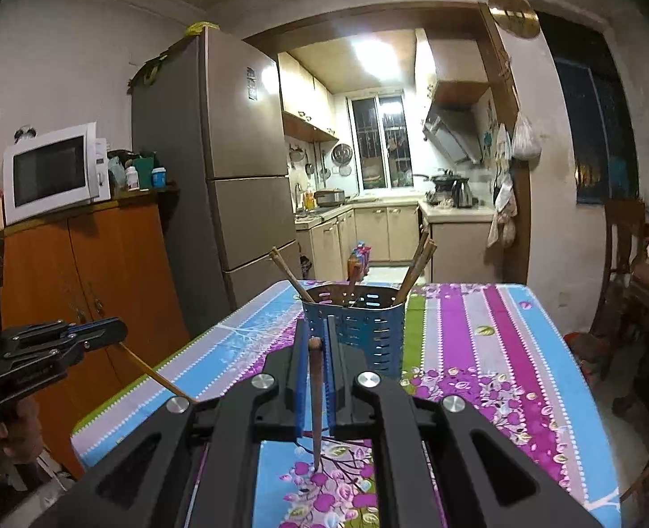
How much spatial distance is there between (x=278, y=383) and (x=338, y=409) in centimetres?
2.0

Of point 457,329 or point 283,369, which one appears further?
point 457,329

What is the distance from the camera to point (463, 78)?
126.8 cm

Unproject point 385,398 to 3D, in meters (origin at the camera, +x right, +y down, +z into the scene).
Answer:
(0.018, 0.038, 0.071)

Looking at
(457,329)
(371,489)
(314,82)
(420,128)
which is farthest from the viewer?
(420,128)

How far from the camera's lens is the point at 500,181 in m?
1.431

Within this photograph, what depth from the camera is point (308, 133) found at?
277.7cm

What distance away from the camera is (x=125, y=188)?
77.7cm

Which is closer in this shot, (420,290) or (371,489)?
(371,489)

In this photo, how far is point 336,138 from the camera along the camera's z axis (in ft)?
10.665

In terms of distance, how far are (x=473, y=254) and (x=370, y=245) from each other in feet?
5.566

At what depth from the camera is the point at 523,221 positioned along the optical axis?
120.2cm

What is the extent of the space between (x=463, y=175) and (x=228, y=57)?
8.209 feet

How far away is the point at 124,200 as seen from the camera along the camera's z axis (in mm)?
774

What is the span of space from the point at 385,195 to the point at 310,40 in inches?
89.66

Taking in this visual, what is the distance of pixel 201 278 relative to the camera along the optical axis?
106.1 centimetres

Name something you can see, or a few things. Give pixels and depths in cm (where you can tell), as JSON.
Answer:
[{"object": "microwave", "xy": [56, 172]}, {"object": "tall fridge", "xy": [234, 190], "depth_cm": 101.0}, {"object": "brown chopstick", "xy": [317, 404]}, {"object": "orange cabinet", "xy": [91, 279], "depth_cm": 64.9}]

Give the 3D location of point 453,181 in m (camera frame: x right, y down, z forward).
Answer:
(1.014, -0.641, 1.919)
